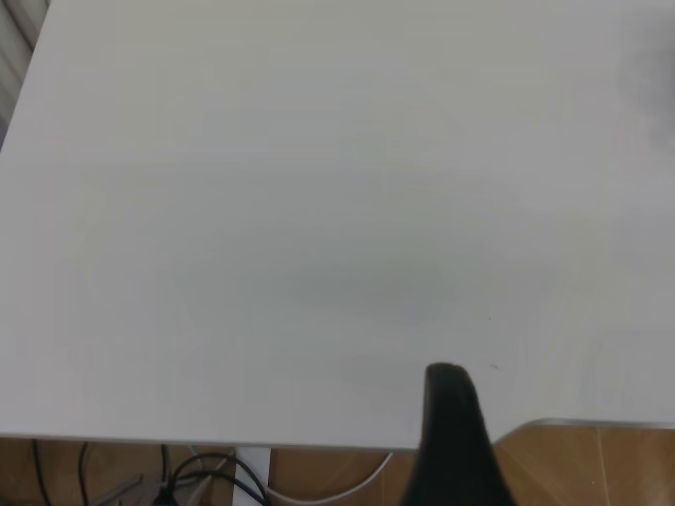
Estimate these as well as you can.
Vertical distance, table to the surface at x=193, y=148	0mm
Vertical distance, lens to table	475mm
